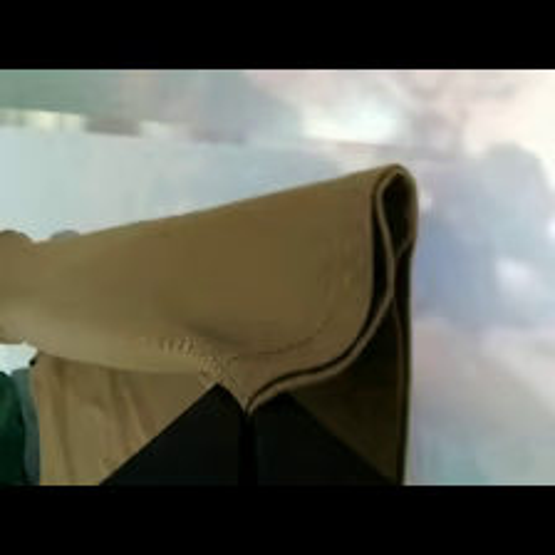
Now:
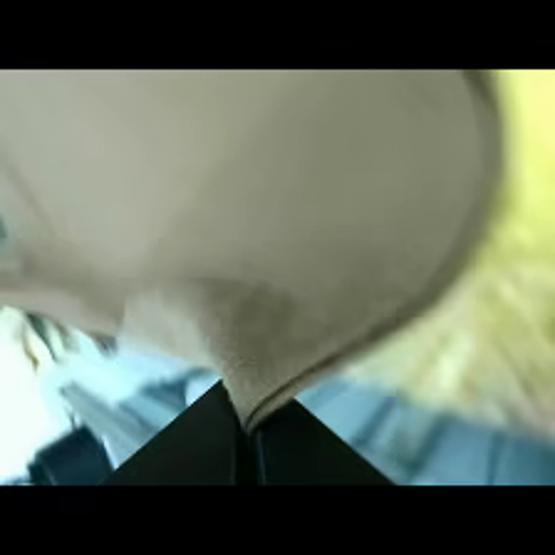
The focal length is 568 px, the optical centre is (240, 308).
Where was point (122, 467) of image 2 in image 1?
on the gripper
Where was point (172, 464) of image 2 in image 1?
on the gripper
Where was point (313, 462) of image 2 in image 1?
on the gripper
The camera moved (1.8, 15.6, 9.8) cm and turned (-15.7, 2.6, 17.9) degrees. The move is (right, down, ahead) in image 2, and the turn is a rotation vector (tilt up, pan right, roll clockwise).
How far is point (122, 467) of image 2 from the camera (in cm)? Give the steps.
In image 1: it moves with the camera, so can't triangulate
Depth ~ 12.9 cm
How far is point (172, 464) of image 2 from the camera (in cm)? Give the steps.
In image 1: it moves with the camera, so can't triangulate
Depth ~ 12.8 cm
